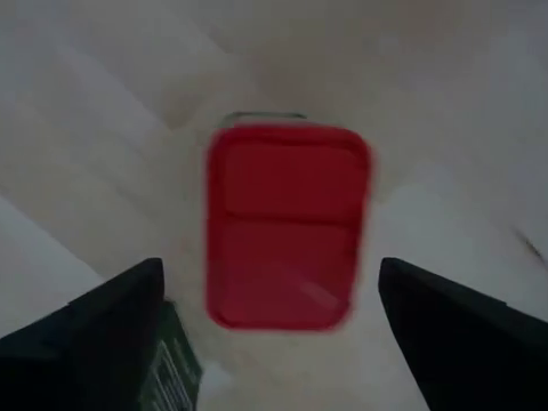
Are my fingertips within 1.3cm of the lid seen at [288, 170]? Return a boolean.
false
